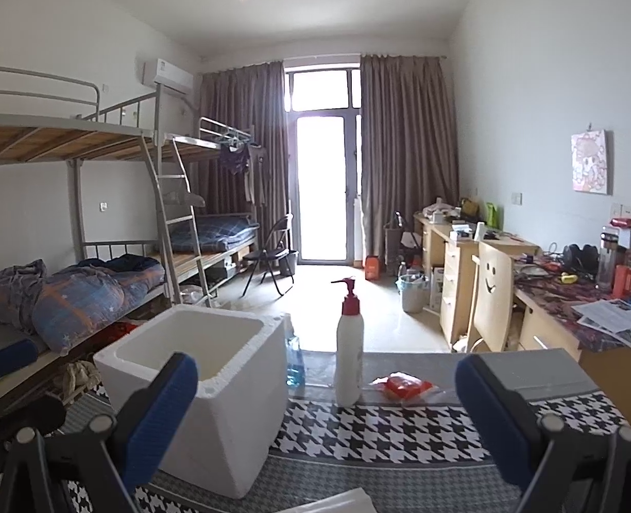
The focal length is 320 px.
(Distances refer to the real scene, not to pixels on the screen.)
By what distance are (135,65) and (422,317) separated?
3.856 m

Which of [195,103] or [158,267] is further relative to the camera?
[195,103]

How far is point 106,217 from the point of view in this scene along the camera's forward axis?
249.1 centimetres

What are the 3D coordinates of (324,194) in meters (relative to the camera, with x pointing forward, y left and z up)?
(4.010, -0.110, 0.800)

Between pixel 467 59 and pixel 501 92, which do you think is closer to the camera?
pixel 501 92

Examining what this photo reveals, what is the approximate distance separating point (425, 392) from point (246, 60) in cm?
445.2

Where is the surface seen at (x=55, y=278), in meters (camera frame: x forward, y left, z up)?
(1.179, 1.300, -0.095)

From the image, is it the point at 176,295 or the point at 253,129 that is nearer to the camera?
the point at 176,295

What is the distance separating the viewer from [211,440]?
24.3 cm

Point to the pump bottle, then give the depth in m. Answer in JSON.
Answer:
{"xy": [348, 353], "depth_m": 0.425}

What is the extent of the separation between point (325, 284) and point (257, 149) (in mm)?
1766

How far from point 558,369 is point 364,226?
340.4 centimetres

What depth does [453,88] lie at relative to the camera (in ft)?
10.720

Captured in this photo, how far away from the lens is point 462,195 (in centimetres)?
334.8

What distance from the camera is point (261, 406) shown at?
32.3cm

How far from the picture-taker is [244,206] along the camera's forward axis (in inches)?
157.36

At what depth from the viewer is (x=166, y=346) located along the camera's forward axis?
38.3cm

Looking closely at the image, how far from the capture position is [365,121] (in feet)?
11.691
